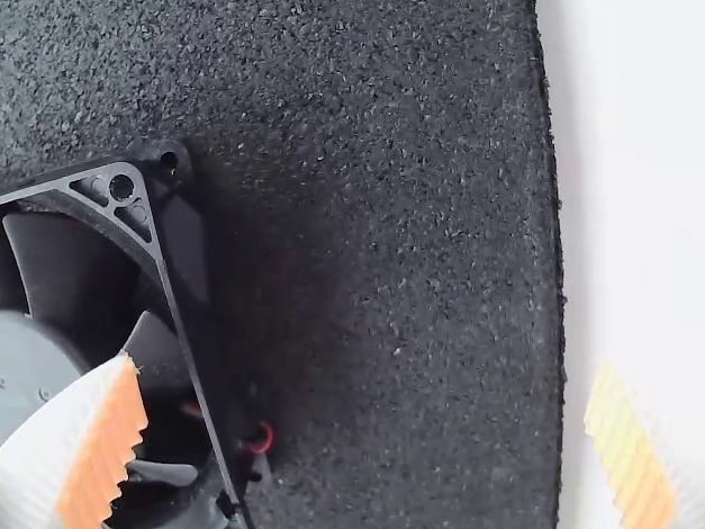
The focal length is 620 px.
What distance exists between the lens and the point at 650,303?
0.138 meters

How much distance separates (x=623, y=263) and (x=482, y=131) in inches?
1.86

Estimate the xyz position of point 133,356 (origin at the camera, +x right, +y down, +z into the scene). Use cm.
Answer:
(-4.4, 1.8, 11.6)

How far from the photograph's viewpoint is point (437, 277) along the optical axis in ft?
0.448

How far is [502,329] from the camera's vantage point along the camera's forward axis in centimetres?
14.1

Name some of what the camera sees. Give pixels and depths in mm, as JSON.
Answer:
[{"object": "fan", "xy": [80, 278], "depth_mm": 114}, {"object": "mat", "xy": [383, 163], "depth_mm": 129}]

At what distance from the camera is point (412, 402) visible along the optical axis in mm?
148

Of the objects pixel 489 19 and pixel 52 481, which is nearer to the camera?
pixel 52 481

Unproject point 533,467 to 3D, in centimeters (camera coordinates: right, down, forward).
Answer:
(4.9, 5.5, 15.5)

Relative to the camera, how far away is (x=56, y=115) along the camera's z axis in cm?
12.6

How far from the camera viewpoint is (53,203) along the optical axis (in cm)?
10.4

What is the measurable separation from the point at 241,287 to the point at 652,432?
9.4 centimetres

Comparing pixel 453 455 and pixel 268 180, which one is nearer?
pixel 268 180

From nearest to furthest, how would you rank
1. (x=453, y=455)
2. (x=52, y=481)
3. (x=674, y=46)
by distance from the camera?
(x=52, y=481) → (x=674, y=46) → (x=453, y=455)

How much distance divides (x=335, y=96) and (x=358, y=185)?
20 millimetres

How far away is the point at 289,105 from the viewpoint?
0.410ft

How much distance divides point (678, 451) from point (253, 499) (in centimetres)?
11.5

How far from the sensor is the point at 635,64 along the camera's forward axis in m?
0.119
